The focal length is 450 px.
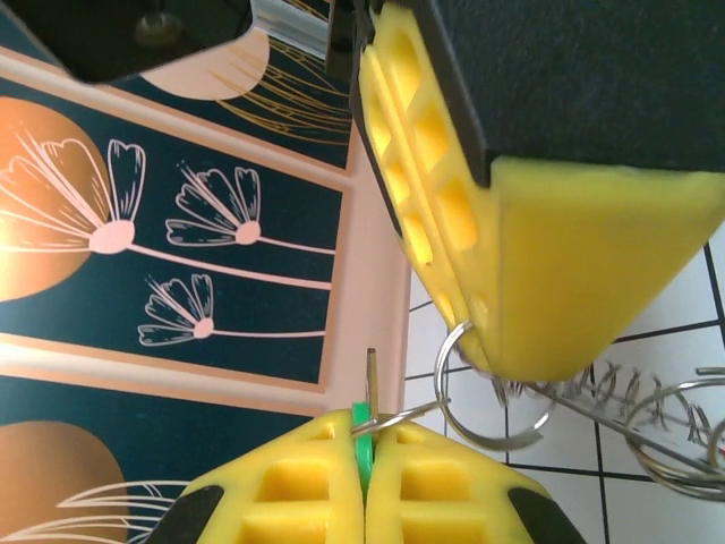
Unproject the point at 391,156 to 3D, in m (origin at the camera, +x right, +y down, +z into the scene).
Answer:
(0.006, -0.023, 0.089)

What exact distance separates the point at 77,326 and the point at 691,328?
594 mm

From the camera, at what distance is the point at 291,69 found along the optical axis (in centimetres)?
75.8

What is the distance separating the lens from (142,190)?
591mm

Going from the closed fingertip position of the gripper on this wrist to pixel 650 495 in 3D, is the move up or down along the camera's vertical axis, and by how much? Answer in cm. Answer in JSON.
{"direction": "down", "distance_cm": 11.7}

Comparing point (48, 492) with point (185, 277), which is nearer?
point (48, 492)

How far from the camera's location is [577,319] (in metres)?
0.066

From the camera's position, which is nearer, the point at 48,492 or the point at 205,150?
the point at 48,492

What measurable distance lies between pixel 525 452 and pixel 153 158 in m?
0.579

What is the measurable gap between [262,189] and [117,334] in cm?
28.1

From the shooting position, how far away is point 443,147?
72 mm

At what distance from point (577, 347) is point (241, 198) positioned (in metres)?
0.627

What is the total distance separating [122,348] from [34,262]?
14.1cm

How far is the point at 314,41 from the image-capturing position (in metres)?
0.776

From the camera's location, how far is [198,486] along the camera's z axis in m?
0.066

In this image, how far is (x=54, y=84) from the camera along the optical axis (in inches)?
22.92

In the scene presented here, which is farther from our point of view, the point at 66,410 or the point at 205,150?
the point at 205,150

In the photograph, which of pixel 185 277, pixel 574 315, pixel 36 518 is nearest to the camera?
pixel 574 315

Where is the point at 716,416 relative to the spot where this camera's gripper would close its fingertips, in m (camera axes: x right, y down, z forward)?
(0.223, 0.055, 0.186)

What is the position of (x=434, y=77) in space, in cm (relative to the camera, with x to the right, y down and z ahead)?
(1.0, -2.7, 6.0)

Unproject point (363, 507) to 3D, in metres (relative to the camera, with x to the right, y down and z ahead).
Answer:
(0.000, 0.032, 0.061)

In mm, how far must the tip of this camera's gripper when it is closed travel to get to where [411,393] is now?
530

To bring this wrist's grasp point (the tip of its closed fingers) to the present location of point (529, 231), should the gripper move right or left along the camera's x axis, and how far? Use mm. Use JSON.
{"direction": "right", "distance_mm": 20}

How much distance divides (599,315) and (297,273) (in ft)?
1.974

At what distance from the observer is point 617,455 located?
1.081 feet

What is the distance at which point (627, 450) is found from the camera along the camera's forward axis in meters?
0.324

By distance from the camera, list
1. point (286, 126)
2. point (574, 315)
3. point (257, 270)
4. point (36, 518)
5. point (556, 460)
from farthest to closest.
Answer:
point (286, 126)
point (257, 270)
point (36, 518)
point (556, 460)
point (574, 315)
